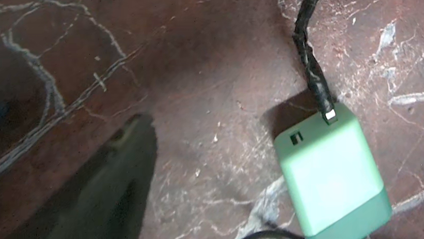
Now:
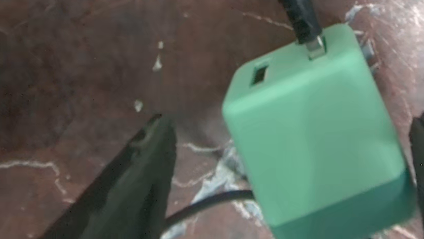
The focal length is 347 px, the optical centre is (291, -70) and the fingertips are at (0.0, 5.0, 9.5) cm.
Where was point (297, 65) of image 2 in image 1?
[320, 129]
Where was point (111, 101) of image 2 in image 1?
[178, 169]
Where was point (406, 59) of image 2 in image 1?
[371, 126]
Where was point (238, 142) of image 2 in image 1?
[286, 181]
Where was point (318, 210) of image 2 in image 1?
[336, 222]
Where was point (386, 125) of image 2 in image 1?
[372, 164]
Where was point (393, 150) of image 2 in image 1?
[377, 177]
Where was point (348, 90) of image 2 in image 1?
[352, 144]
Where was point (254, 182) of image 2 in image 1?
[296, 208]
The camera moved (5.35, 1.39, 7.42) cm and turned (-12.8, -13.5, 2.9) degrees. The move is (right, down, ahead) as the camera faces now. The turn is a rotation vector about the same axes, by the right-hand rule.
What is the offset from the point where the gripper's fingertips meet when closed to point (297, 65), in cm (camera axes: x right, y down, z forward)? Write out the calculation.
Match in image 1: (320, 129)
Lens distortion: small
With the camera's turn undone = (320, 129) rotated by (12.8, 13.5, -2.9) degrees = (407, 39)
Parallax in x = 407 − 297 = 110 px
Pixels from centre = 407 − 291 = 116 px
Depth = (focal length × move right − pixels from centre × move ahead) / parallax = (347 × 5.35 − 116 × 7.42) / 110 = (1856.45 − 860.72) / 110 = 995.73 / 110 = 9.1 cm
Right of the camera ≈ 0.1 cm
Down from the camera ≈ 3.3 cm
From the fingertips = (right, down, depth) − fingertips = (0.1, 3.3, 9.1) − (0.0, 5.0, 9.5) = (0.1, -1.7, -0.4) cm
Would the fingertips close on that exact spot? maybe
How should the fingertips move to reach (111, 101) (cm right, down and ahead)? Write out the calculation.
Match in image 1: (178, 169)
Lens distortion: small
With the camera's turn undone = (178, 169) rotated by (12.8, 13.5, -2.9) degrees = (280, 64)
Parallax in x = 280 − 111 = 169 px
Pixels from centre = 280 − 291 = -11 px
Depth = (focal length × move right − pixels from centre × move ahead) / parallax = (347 × 5.35 − (-11) × 7.42) / 169 = (1856.45 − (-81.62)) / 169 = 1938.07 / 169 = 11.5 cm
Right of the camera ≈ -6.0 cm
Down from the camera ≈ 5.3 cm
From the fingertips = (right, down, depth) − fingertips = (-6.0, 5.3, 11.5) − (0.0, 5.0, 9.5) = (-6.0, 0.3, 2.0) cm
Would the fingertips close on that exact spot? no
